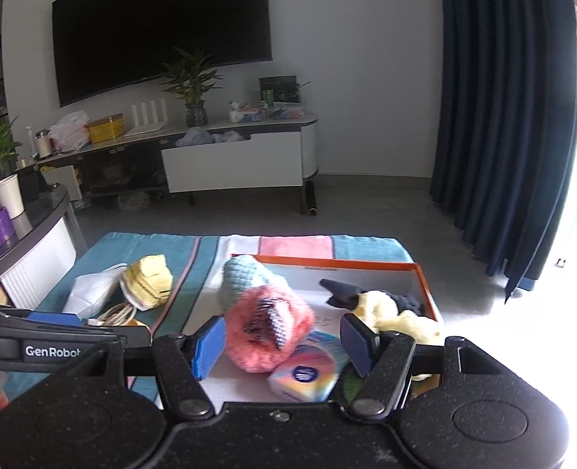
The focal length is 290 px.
nearest to cam (the pink knit located at (267, 324)|point (45, 279)): the pink knit located at (267, 324)
3D dist the pink knit located at (267, 324) to point (251, 276): 2.8 in
point (251, 276) range from camera: 11.4 in
distance between point (261, 7) and point (45, 279): 56.3 in
true distance point (379, 222) to point (337, 165): 18.5 in
less depth (point (379, 222) vs point (313, 274)): point (313, 274)
range to point (337, 165): 63.3 in
point (313, 274) to point (447, 174) straight line: 50.9 in
